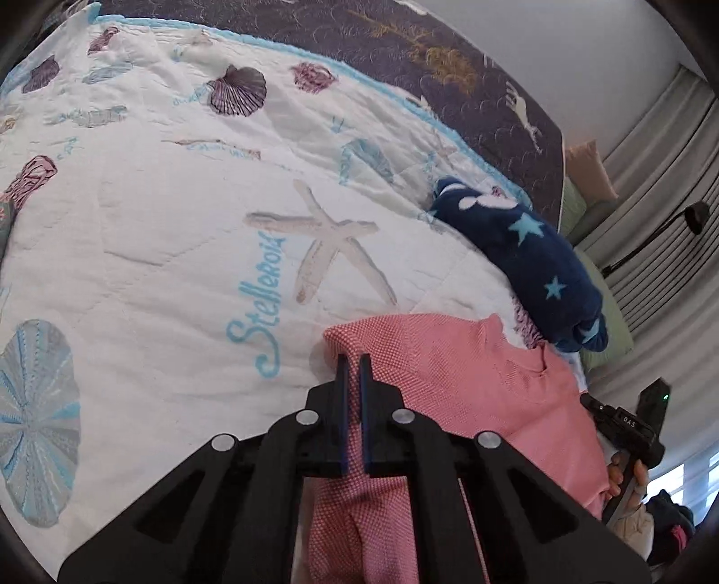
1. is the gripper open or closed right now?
it's almost closed, with just a narrow gap between the tips.
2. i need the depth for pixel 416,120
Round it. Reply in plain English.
Looks like 50 cm.
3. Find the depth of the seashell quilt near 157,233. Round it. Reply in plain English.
13 cm or so.
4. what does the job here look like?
it looks like someone is using hand-held grippers to handle or fold a piece of clothing on a bed.
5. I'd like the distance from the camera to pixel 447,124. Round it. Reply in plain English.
That's 60 cm.
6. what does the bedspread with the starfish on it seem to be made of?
quilted fabric, maybe cotton
